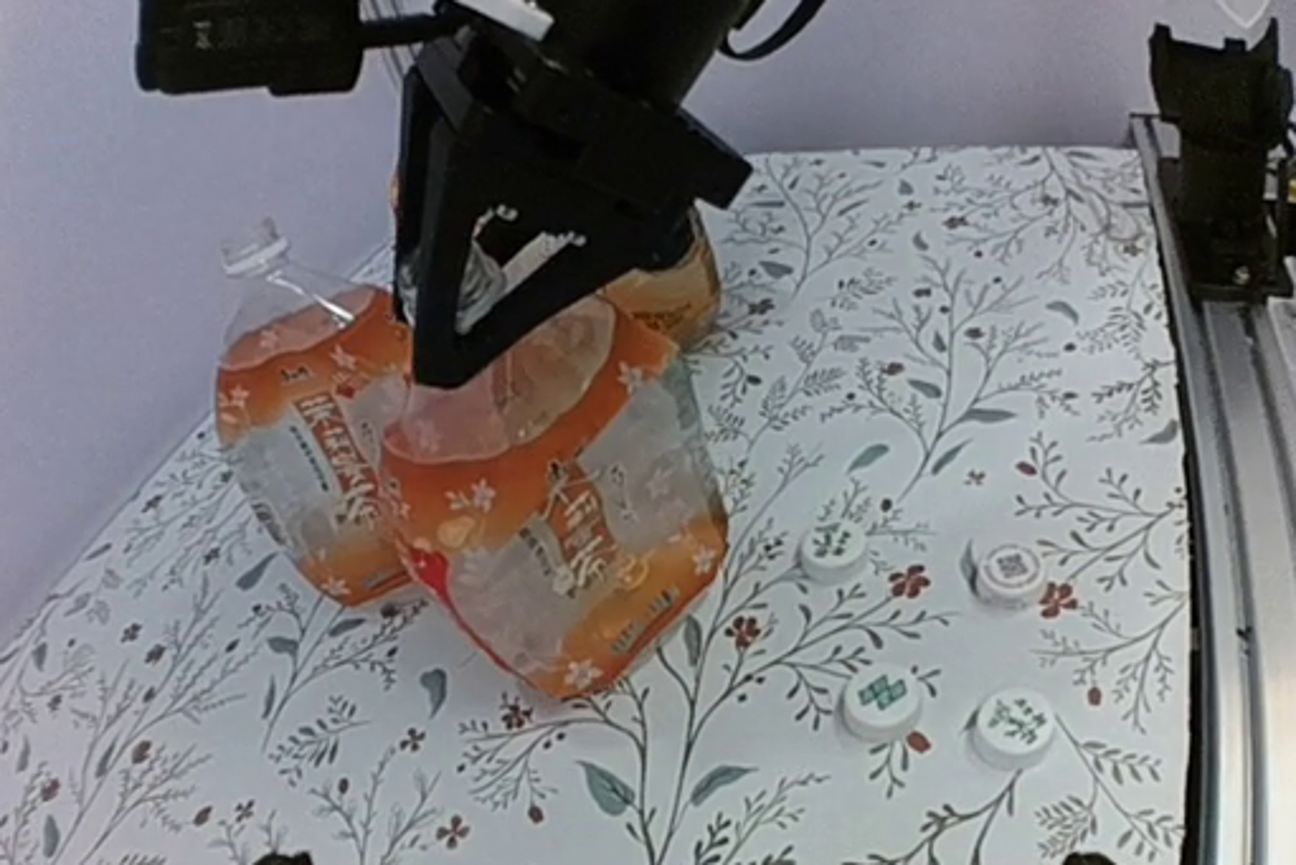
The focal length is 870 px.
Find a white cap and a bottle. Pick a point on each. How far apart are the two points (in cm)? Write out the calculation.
White cap: pixel (881, 703), depth ≈ 30.4 cm
Bottle: pixel (318, 348), depth ≈ 33.8 cm
Gap across the image ≈ 26.3 cm
Depth gap = 33.8 - 30.4 = 3.4 cm
Straight-line distance = sqrt(gap across the image^2 + depth gap^2) = sqrt(26.3^2 + 3.4^2) = 26.5 cm
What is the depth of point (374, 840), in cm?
32.1
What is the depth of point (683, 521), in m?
0.34
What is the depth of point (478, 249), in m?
0.22
